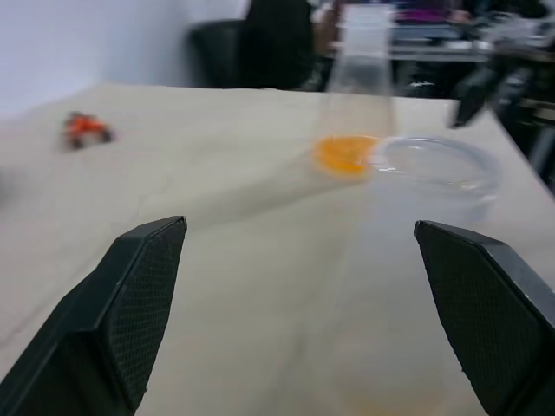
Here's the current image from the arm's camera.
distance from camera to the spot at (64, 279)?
In this image, the depth of the spot at (64, 279) is roughly 9.8 in.

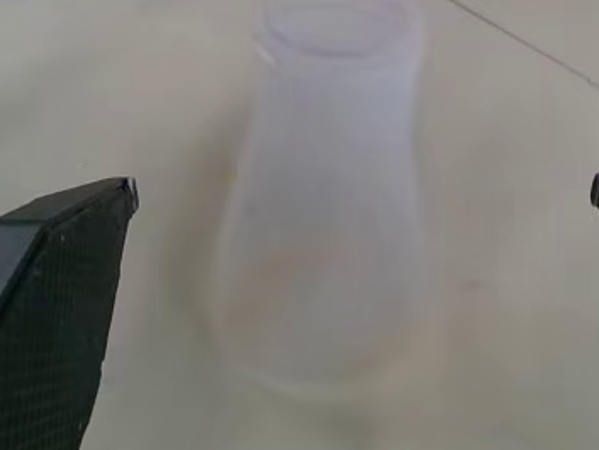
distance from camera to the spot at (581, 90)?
In this image, the depth of the spot at (581, 90) is roughly 14.5 in.

